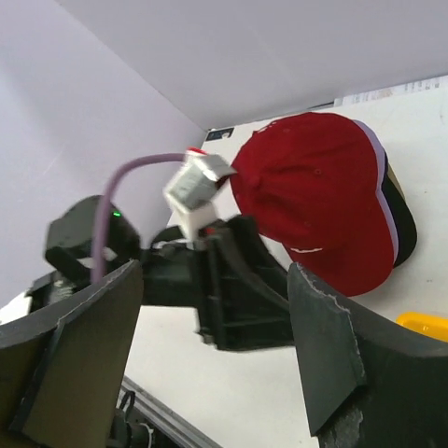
gripper has to go left to reach the red hat at x=318, y=191? (Y/N) -> N.
Measured only along the gripper's pointing direction, how far away from the fingertips is the red hat at x=318, y=191? Reply in plain English. -> 8.6 inches along the approach axis.
Camera view: the black brim at x=405, y=229 left or right of the gripper? Reply in plain English. -> The answer is right.
From the fingertips, how far forward (along the gripper axis) is the black brim at x=405, y=229? Reply in plain English. -> 9.3 inches or so.
